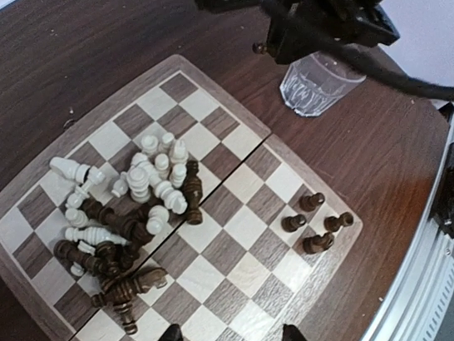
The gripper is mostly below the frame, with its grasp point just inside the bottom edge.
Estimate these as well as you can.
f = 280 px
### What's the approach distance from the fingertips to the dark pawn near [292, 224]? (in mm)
149 mm

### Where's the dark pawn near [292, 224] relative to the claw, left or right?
right

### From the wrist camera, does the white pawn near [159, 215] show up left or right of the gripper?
left

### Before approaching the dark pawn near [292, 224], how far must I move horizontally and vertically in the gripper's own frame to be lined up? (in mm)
52 mm to the right, 40 mm down

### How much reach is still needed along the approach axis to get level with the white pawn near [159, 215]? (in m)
0.120 m

